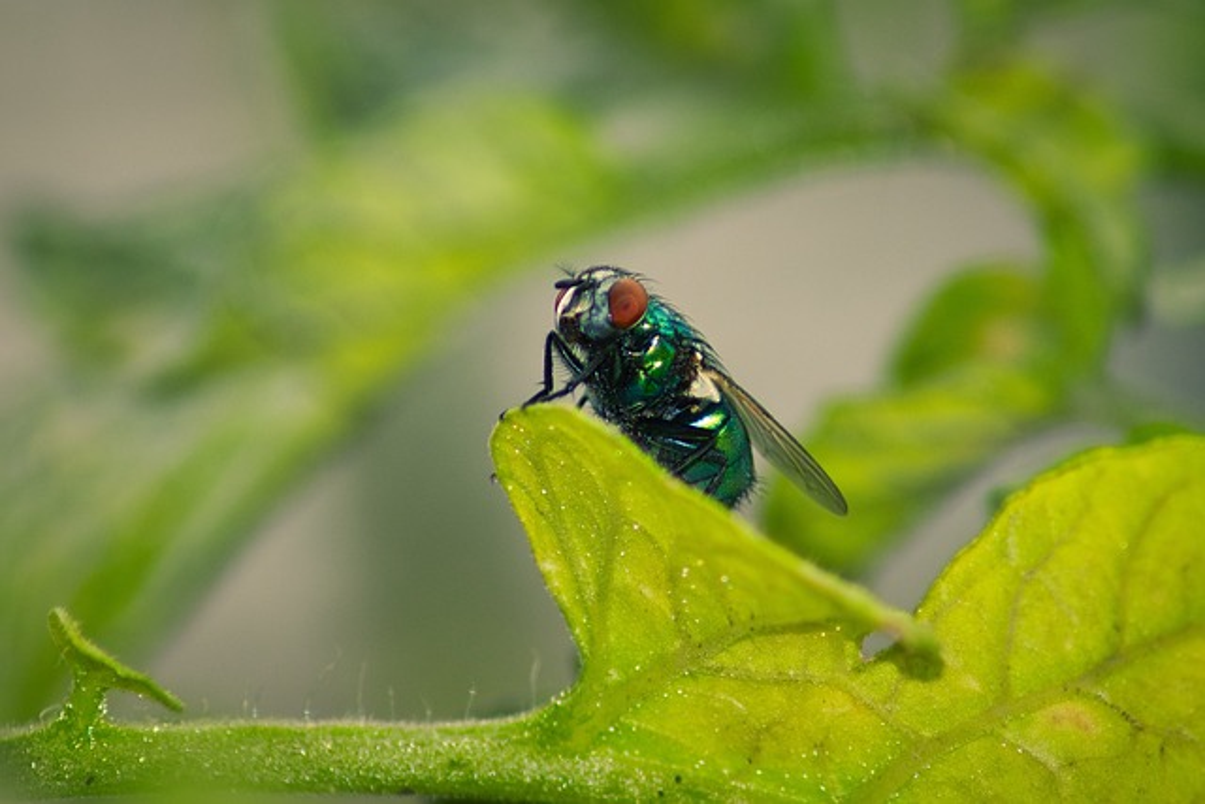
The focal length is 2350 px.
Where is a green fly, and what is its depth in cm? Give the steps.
Position in the image: (667, 390)
Edges: (558, 300), (844, 511)
Size in pixels = sqrt((844 - 558)^2 + (511 - 300)^2) = 355 px
True size: about 1.0 cm
Distance from the camera = focal length * true size / size in pixels = 2350 * 1.0 / 355 = 6.6 cm
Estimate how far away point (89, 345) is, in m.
0.095
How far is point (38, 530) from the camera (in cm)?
7.9
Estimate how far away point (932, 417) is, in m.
0.068
